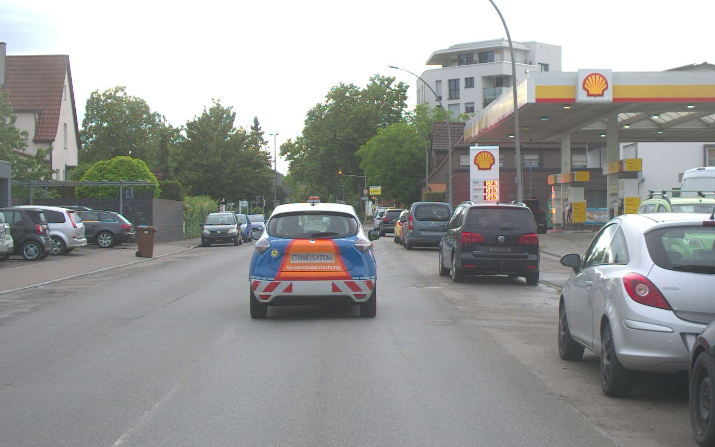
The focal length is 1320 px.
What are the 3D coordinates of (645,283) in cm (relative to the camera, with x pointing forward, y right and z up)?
(1000, 217, -45)

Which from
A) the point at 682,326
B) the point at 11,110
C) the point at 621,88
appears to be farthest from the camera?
the point at 11,110

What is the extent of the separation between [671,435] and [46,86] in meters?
71.9

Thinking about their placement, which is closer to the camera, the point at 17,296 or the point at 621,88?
the point at 17,296

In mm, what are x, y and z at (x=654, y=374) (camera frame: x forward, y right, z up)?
(9960, 2230, -1125)

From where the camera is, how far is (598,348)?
455 inches

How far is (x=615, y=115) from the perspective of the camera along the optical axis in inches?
2123

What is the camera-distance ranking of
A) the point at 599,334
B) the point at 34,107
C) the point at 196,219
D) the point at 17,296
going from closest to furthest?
the point at 599,334 < the point at 17,296 < the point at 196,219 < the point at 34,107

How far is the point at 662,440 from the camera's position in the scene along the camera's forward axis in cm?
863

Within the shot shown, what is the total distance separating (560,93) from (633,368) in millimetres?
37043

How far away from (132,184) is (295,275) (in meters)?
47.1

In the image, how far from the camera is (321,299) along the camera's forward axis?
55.2 ft

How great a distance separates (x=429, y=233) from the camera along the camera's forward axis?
157ft

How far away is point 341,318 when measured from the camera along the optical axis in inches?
693

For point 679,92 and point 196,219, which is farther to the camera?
point 196,219

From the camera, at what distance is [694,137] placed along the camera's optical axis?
69.7 metres

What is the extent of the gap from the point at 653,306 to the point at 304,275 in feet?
24.4

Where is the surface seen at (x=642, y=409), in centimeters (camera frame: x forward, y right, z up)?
(994, 214, -139)

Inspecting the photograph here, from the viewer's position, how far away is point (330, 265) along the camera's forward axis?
55.4 feet

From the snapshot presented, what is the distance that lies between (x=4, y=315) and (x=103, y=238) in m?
31.7

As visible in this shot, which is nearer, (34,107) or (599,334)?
(599,334)

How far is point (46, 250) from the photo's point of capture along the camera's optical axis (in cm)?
3887

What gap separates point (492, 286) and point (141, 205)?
34.5 m
